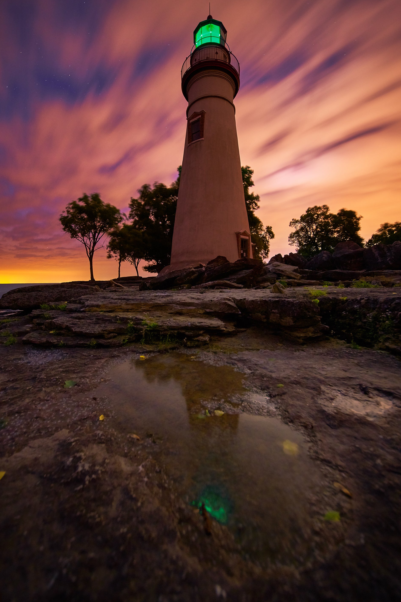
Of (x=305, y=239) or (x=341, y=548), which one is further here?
(x=305, y=239)

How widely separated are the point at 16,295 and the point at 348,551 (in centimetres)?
1121

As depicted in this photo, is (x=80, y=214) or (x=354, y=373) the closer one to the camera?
(x=354, y=373)

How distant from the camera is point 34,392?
2.70 meters

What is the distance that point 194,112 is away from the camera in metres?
15.3

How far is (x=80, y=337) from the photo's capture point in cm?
476

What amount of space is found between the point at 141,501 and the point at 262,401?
5.10 feet

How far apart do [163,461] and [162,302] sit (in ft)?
14.8

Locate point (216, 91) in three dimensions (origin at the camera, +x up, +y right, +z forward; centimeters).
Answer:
(1462, 111, 1538)

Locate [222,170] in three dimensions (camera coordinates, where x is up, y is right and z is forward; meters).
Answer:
(8.81, 1.45, 14.93)

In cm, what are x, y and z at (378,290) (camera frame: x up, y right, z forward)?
(24, 398, 512)

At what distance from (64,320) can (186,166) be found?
14.5 metres

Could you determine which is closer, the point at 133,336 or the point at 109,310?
the point at 133,336

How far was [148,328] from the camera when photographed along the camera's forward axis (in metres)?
4.75

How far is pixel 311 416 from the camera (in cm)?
226

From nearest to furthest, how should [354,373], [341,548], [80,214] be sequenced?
[341,548] < [354,373] < [80,214]

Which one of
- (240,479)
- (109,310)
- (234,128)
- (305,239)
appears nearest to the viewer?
(240,479)

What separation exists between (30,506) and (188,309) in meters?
4.37

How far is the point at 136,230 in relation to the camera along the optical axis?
2129 cm

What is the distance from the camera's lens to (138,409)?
2427 mm

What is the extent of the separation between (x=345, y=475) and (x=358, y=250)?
19948mm

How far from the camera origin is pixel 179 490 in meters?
1.51

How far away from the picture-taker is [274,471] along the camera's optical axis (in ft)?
5.48
